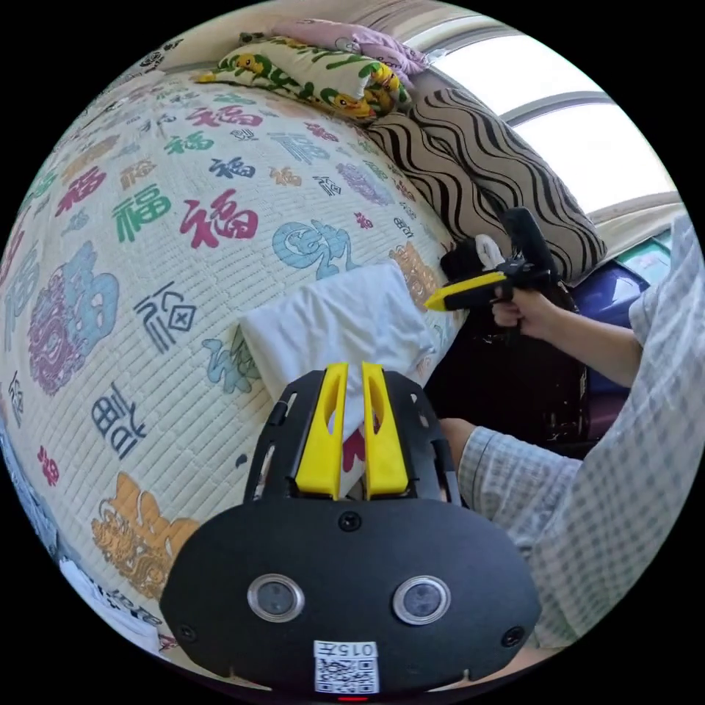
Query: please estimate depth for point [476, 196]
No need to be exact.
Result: Looks like 22 inches.
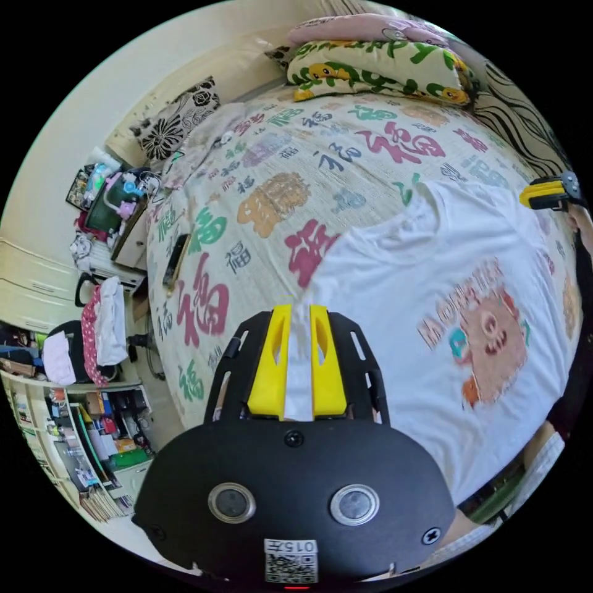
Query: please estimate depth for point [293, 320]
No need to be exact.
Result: Looks like 11 inches.
